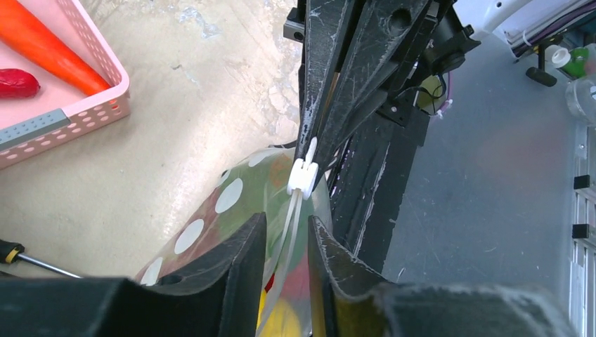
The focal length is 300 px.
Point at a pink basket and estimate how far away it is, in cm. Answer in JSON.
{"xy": [44, 121], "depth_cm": 26.3}
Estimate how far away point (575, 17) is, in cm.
58.7
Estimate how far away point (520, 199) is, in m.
0.571
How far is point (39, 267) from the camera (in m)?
0.301
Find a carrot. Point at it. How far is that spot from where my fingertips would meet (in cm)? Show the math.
Where the fingertips would meet: at (286, 220), depth ≈ 14.8 cm
Carrot: at (25, 35), depth ≈ 31.7 cm
Forward = object depth - fingertip depth = 31.7 - 14.8 = 16.9 cm
Right of the fingertips ≈ -28.4 cm
Down from the fingertips ≈ -16.6 cm
Distance = √(forward² + right² + down²) = √(16.9² + (-28.4)² + (-16.6)²) = 37.0 cm
